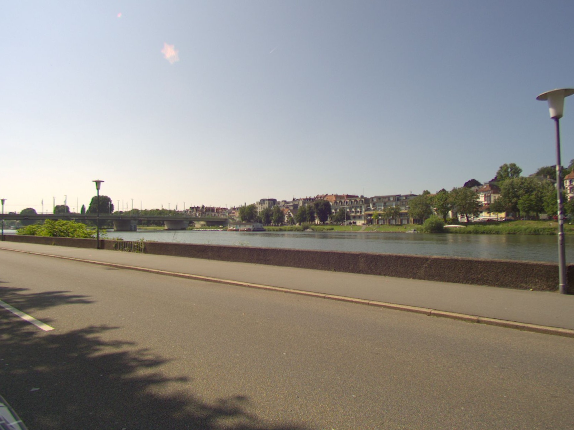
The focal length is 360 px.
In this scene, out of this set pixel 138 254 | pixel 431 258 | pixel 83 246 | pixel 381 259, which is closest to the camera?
pixel 431 258

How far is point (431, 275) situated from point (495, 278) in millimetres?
1355

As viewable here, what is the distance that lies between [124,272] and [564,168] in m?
12.3

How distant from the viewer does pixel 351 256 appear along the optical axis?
1028cm

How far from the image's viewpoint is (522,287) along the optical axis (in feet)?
25.8

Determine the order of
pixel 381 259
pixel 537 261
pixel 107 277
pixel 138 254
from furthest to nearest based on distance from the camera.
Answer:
pixel 138 254
pixel 107 277
pixel 381 259
pixel 537 261

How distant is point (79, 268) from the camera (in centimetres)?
1266

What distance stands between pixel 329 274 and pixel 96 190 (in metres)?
16.1

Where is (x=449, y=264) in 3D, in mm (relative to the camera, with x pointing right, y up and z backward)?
(3846, -1141, -8686)

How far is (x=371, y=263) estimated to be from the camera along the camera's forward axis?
9.89 metres

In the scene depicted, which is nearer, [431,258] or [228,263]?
[431,258]

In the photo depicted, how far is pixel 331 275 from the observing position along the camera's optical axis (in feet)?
33.4

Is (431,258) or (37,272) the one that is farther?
(37,272)

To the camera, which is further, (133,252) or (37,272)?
(133,252)

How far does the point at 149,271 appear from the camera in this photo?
37.9 ft

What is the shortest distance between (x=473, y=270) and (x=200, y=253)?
993 centimetres

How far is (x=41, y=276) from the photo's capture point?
1031 cm

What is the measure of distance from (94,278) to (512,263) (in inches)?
422

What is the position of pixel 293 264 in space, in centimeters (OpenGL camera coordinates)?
(21, -156, -1159)

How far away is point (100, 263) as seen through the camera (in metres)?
13.8

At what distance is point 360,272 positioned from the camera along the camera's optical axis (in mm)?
10094

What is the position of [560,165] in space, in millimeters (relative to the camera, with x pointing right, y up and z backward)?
(5377, 952, -7325)

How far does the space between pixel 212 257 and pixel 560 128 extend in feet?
36.8
